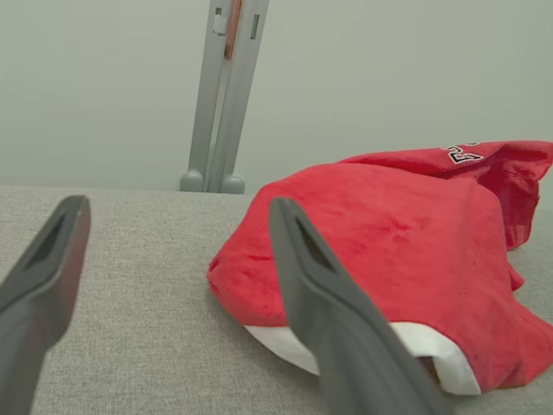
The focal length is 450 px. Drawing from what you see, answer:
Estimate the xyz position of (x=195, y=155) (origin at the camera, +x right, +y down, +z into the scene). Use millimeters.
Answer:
(-134, -87, 737)

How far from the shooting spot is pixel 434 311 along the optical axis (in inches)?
8.90

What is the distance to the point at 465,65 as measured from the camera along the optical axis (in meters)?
0.804

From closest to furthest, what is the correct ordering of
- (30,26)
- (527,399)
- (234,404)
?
(234,404) < (527,399) < (30,26)

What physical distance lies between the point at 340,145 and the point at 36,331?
763mm

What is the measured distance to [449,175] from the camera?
0.386m

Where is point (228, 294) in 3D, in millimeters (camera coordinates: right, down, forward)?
(-27, 49, 252)

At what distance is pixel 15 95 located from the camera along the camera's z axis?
1.922ft

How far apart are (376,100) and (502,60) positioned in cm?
22.0

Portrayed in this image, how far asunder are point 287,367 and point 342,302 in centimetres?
19.0

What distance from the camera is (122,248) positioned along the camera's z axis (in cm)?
31.3

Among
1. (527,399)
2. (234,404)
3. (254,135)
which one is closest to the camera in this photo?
(234,404)

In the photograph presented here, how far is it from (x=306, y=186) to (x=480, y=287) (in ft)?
0.349

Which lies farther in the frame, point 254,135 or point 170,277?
point 254,135

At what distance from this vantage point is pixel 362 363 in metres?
0.074

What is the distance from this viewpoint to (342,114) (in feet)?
2.544

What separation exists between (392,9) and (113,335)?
651mm

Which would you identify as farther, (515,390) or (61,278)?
(515,390)

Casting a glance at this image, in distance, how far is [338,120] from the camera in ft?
2.555

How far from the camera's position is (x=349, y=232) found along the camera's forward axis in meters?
0.264

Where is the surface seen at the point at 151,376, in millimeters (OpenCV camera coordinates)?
(-64, 89, 228)

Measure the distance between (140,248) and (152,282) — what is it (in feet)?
0.132

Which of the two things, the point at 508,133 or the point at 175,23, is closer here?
the point at 175,23
